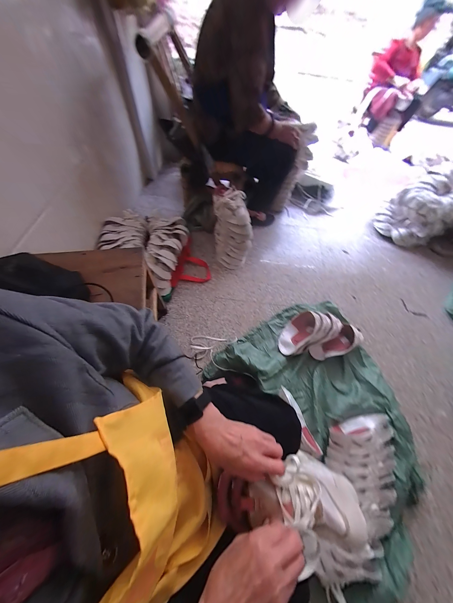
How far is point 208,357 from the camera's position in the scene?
0.83 m

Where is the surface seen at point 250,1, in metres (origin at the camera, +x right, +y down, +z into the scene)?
(0.062, -0.776, 0.520)

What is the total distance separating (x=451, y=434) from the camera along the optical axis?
70.2cm

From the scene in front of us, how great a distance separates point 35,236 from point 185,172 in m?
0.66

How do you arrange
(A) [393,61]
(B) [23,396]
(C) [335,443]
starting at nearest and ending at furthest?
1. (B) [23,396]
2. (C) [335,443]
3. (A) [393,61]

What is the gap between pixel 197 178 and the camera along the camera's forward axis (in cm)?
98.3

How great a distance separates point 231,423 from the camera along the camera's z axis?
344 mm

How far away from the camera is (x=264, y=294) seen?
3.189 ft

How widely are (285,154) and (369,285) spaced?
0.75 metres

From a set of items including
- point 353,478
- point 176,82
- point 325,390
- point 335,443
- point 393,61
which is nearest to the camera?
point 353,478

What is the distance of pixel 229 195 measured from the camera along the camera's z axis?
85.3 cm

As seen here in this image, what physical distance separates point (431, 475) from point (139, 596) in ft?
3.11

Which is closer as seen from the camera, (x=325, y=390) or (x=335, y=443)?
(x=335, y=443)

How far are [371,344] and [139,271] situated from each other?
0.95 metres

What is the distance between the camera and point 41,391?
17.2 cm

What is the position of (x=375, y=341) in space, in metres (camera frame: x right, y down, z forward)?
(0.645, 0.174, 0.869)

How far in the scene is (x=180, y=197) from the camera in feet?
3.71

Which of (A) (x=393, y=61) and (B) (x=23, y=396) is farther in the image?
(A) (x=393, y=61)

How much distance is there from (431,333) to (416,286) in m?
0.25

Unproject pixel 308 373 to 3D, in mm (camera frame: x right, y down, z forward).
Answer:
(326, 286, 800)

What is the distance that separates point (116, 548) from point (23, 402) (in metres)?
0.17

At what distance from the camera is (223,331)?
0.88 meters

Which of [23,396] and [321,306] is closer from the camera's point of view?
[23,396]
